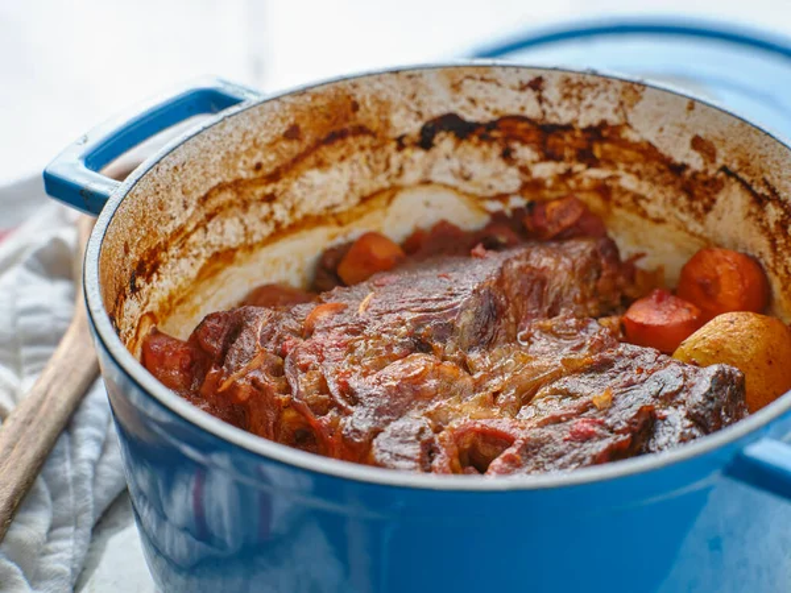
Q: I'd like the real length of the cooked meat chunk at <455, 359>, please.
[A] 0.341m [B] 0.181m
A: [B] 0.181m
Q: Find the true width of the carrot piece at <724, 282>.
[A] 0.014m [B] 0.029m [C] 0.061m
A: [B] 0.029m
